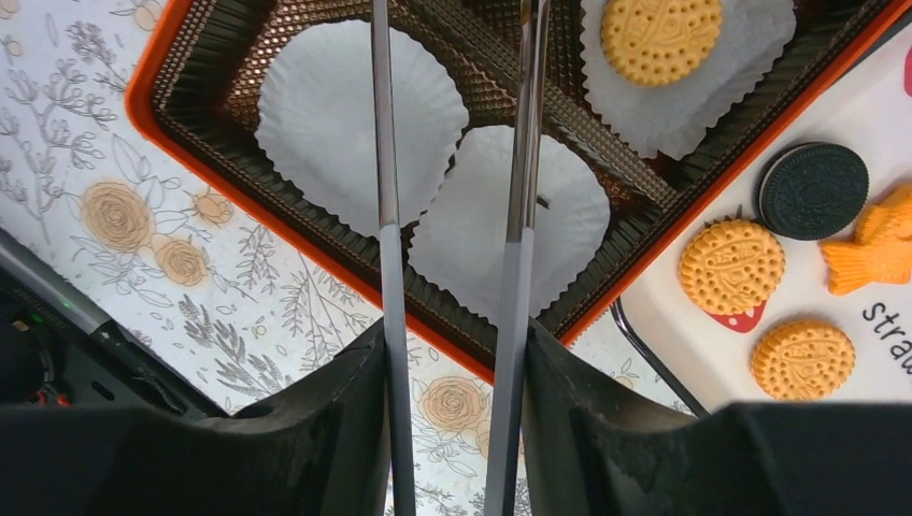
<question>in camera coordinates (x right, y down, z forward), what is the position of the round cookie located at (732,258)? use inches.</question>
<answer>(5.3, -0.1, 8.9)</answer>
